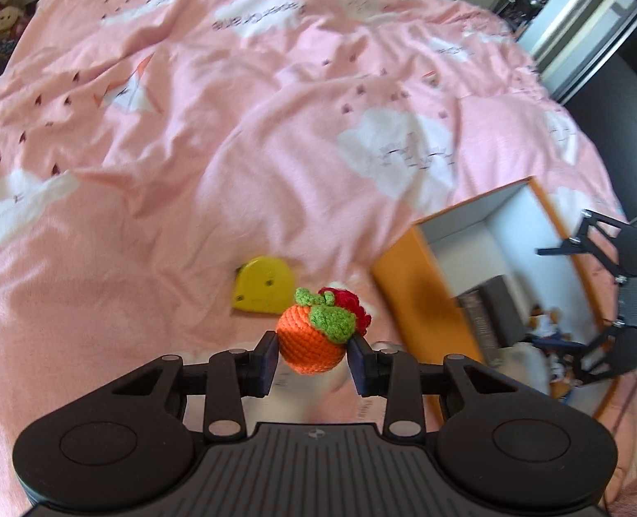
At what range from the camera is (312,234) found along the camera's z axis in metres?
0.304

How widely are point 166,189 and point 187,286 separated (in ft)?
0.323

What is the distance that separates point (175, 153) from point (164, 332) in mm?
181

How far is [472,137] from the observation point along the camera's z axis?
433 mm

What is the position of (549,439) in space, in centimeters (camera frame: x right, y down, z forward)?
(5.0, 3.9, 4.3)

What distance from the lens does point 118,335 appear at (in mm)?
167

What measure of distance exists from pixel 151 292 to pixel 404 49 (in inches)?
24.42

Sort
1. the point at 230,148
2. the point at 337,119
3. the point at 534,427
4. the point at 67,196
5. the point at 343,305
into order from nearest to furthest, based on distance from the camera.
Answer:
1. the point at 534,427
2. the point at 343,305
3. the point at 67,196
4. the point at 230,148
5. the point at 337,119

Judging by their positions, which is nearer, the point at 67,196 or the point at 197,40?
the point at 67,196

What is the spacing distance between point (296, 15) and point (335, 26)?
0.080 m

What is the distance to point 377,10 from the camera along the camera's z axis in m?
0.608

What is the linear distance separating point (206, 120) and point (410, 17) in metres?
0.763

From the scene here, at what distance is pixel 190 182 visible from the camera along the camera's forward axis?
0.282 meters

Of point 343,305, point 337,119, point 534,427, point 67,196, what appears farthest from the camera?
point 337,119

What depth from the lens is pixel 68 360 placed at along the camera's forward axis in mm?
126

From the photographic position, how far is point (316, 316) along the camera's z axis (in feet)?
0.454

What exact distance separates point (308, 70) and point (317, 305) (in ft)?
1.315

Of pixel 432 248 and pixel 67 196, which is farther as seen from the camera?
pixel 432 248

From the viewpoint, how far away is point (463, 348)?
220mm

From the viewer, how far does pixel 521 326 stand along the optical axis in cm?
26.4

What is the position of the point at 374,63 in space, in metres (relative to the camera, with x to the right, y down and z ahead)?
(0.100, -0.346, 0.457)

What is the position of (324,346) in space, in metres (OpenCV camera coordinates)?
(0.003, 0.041, 0.138)

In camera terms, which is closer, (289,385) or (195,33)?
(289,385)
